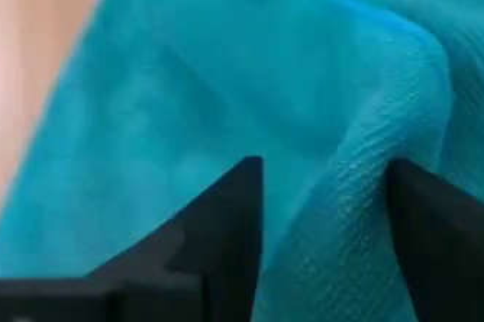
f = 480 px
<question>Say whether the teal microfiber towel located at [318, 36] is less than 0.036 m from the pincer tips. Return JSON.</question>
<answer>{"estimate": false}</answer>
